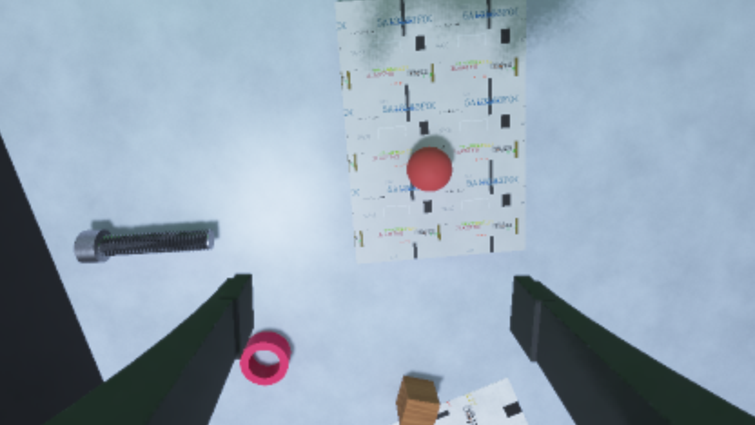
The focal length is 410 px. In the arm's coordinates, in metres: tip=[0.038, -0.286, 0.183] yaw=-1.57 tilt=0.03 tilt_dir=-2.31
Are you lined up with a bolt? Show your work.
Bolt: pixel (138, 244)
Spot straight below the gripper: (357, 164)
Offset right in the picture ~ -0.202 m
Offset up in the picture ~ -0.074 m
Picture right, in the arm's axes = (cos(yaw), sin(yaw)) = (cos(-1.57), sin(-1.57)) = (0.001, -1.000)
Picture up, in the arm's axes = (-sin(yaw), cos(yaw)) = (1.000, 0.001)
Move = offset right * picture right + offset up * picture up = -0.202 * (0.001, -1.000) + (-0.074) * (1.000, 0.001) = (-0.074, 0.202) m
New position = tip + move = (0.038, -0.286) + (-0.074, 0.202) = (-0.036, -0.084) m
Distance to move = sqrt((-0.074)**2 + 0.202**2) = 0.215 m
Lined up (within 0.02 m)? 0.215 >= 0.02, so no
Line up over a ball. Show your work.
Ball: pixel (429, 169)
Spot straight below the gripper: (357, 164)
Offset right in the picture ~ 0.058 m
Offset up in the picture ~ 0.004 m
Picture right, in the arm's axes = (cos(yaw), sin(yaw)) = (cos(-1.57), sin(-1.57)) = (0.001, -1.000)
Picture up, in the arm's axes = (-sin(yaw), cos(yaw)) = (1.000, 0.001)
Move = offset right * picture right + offset up * picture up = 0.058 * (0.001, -1.000) + 0.004 * (1.000, 0.001) = (0.004, -0.058) m
New position = tip + move = (0.038, -0.286) + (0.004, -0.058) = (0.042, -0.344) m
Distance to move = sqrt(0.004**2 + (-0.058)**2) = 0.058 m
Already lined up (within 0.02 m)? 0.058 >= 0.02, so no
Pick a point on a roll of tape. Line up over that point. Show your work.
Roll of tape: pixel (260, 369)
Spot straight below the gripper: (357, 164)
Offset right in the picture ~ -0.098 m
Offset up in the picture ~ -0.218 m
Picture right, in the arm's axes = (cos(yaw), sin(yaw)) = (cos(-1.57), sin(-1.57)) = (0.001, -1.000)
Picture up, in the arm's axes = (-sin(yaw), cos(yaw)) = (1.000, 0.001)
Move = offset right * picture right + offset up * picture up = -0.098 * (0.001, -1.000) + (-0.218) * (1.000, 0.001) = (-0.218, 0.098) m
New position = tip + move = (0.038, -0.286) + (-0.218, 0.098) = (-0.180, -0.188) m
Distance to move = sqrt((-0.218)**2 + 0.098**2) = 0.239 m
Already lined up (within 0.02 m)? 0.239 >= 0.02, so no
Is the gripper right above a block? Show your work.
Block: pixel (418, 404)
Spot straight below the gripper: (357, 164)
Offset right in the picture ~ 0.063 m
Offset up in the picture ~ -0.237 m
Picture right, in the arm's axes = (cos(yaw), sin(yaw)) = (cos(-1.57), sin(-1.57)) = (0.001, -1.000)
Picture up, in the arm's axes = (-sin(yaw), cos(yaw)) = (1.000, 0.001)
Move = offset right * picture right + offset up * picture up = 0.063 * (0.001, -1.000) + (-0.237) * (1.000, 0.001) = (-0.237, -0.063) m
New position = tip + move = (0.038, -0.286) + (-0.237, -0.063) = (-0.199, -0.349) m
Distance to move = sqrt((-0.237)**2 + (-0.063)**2) = 0.245 m
Lined up (within 0.02 m)? 0.245 >= 0.02, so no
